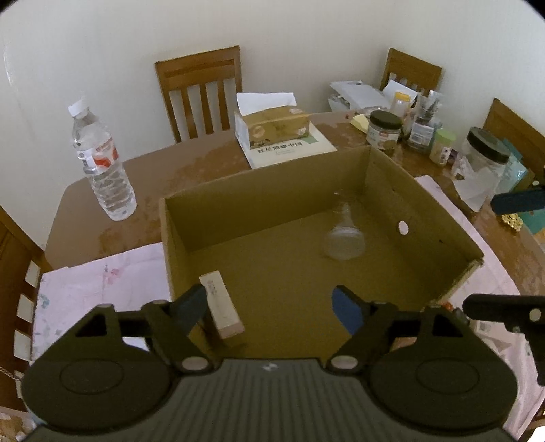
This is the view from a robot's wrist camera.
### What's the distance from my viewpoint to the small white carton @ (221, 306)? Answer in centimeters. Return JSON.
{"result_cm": 24.7}

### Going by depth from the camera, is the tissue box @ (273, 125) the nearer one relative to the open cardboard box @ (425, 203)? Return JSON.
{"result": false}

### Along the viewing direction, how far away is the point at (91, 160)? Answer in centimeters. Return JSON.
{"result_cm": 30.3}

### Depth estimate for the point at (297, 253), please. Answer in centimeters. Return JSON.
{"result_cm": 33.4}

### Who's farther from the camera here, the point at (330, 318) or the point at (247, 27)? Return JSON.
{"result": "point at (247, 27)"}

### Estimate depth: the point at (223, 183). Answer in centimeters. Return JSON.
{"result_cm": 28.2}

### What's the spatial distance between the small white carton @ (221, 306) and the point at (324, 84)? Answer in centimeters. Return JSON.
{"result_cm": 135.1}

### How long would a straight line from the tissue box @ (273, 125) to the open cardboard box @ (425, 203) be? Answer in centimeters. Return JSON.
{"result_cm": 31.1}

